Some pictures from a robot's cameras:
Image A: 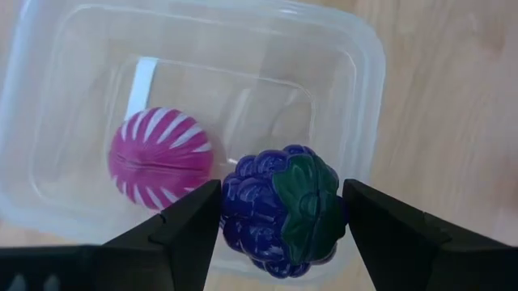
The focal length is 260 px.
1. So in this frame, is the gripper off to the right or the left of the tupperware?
left
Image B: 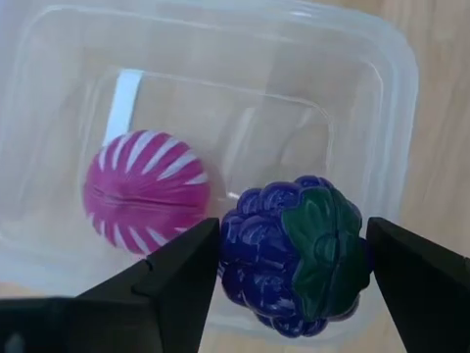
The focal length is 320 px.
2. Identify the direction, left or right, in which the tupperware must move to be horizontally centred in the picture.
left
